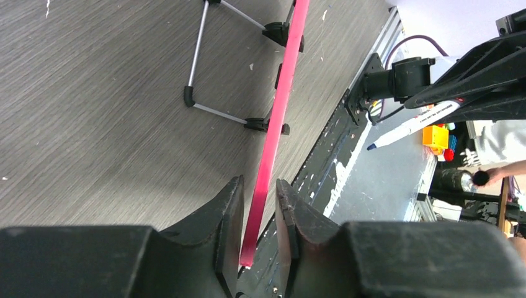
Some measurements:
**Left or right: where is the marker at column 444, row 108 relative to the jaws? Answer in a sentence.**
Horizontally, the marker at column 444, row 108 is offset from the gripper to the right.

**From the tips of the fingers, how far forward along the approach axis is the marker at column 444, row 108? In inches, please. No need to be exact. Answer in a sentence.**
The gripper's remaining advance to be level with the marker at column 444, row 108 is 3 in.

